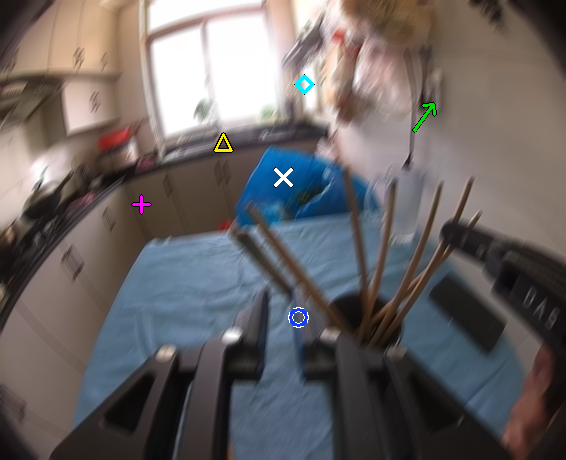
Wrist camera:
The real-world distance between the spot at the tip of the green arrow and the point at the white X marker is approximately 21 inches.
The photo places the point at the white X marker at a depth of 29 inches.
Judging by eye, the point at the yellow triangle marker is 54 inches from the camera.
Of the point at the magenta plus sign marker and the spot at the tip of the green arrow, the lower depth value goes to the spot at the tip of the green arrow.
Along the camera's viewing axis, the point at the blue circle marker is 4 inches out.
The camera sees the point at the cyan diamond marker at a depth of 53 inches.
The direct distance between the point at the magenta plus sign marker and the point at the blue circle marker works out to 65 inches.
